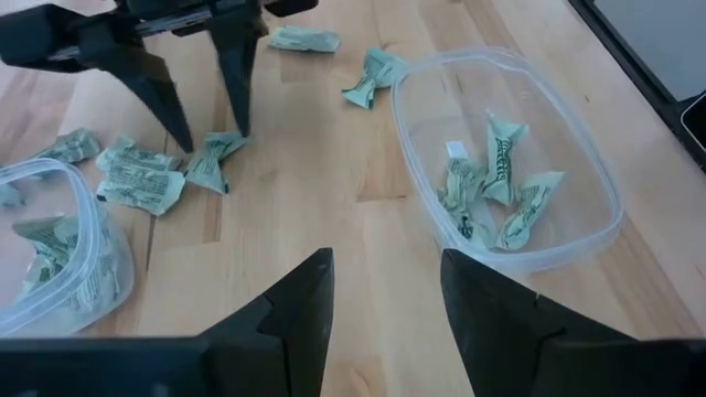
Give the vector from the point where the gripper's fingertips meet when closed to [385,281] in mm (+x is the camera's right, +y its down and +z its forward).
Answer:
(7, 27, 96)

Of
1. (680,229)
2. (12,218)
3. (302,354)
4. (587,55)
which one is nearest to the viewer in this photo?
(302,354)

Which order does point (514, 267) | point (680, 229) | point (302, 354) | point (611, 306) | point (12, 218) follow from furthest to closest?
point (12, 218), point (680, 229), point (611, 306), point (514, 267), point (302, 354)

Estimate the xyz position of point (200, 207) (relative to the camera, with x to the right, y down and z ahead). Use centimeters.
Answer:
(-10.3, 0.4, 23.5)

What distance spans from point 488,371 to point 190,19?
24.8 centimetres

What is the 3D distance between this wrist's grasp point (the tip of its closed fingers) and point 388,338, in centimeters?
9.7

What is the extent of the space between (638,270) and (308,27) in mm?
314

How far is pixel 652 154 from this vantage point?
0.24m

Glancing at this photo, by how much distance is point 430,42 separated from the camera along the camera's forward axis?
31.0cm

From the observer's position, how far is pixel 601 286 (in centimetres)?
19.9

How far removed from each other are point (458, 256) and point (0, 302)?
26.3 cm

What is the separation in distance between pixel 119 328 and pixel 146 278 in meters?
0.03

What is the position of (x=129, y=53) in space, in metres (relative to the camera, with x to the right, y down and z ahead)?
(-0.138, -0.090, 0.215)

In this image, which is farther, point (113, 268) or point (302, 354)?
point (113, 268)

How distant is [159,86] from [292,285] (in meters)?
0.21

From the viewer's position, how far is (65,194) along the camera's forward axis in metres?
0.24

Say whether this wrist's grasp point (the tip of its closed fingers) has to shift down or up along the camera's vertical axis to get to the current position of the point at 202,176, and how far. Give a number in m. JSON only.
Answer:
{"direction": "up", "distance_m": 0.035}

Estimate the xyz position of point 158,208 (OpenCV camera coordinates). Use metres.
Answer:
(-0.128, 0.005, 0.229)

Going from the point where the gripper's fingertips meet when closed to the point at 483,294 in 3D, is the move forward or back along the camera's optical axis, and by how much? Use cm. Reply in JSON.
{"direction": "back", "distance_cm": 3.2}

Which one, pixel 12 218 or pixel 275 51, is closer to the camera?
pixel 12 218

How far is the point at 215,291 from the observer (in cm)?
20.6

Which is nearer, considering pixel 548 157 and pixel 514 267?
pixel 514 267

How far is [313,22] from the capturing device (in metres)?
0.33

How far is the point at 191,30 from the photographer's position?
0.23 m

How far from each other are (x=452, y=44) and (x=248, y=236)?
0.771 feet

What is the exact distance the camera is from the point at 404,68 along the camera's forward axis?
287 millimetres

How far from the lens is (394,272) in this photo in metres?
0.21
